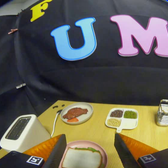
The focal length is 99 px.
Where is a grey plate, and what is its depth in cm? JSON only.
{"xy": [89, 105], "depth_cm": 59.2}
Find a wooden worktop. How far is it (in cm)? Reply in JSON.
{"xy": [167, 135], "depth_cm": 29.2}
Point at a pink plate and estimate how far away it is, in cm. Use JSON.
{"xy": [104, 158], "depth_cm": 27.0}
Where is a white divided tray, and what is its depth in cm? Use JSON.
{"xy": [122, 118], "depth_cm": 44.7}
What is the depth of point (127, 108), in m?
0.54
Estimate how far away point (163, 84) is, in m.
0.44
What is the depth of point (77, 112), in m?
0.55
